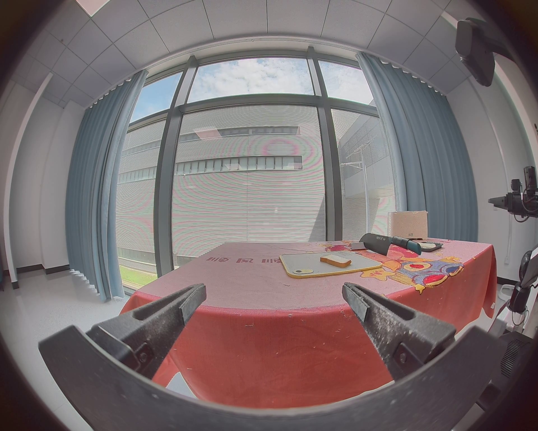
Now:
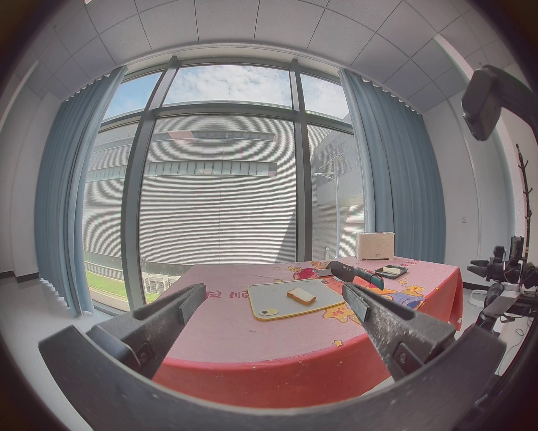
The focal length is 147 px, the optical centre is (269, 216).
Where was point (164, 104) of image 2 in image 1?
[188, 101]
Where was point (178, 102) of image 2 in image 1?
[201, 99]
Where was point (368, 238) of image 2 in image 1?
[400, 217]
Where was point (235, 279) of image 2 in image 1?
[266, 251]
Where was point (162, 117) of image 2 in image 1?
[187, 112]
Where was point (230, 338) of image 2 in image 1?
[263, 291]
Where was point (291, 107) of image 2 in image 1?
[313, 93]
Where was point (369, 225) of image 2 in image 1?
[400, 208]
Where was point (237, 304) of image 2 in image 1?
[269, 266]
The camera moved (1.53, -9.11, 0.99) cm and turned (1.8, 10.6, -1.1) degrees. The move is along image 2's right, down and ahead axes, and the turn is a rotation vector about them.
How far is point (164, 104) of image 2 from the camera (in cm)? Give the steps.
Same point in image 1: (188, 101)
Lens distortion: too large to triangulate
Depth ~ 106.0 cm
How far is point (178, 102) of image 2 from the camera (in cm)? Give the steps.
Same point in image 1: (201, 99)
Lens distortion: too large to triangulate
Depth ~ 108.0 cm
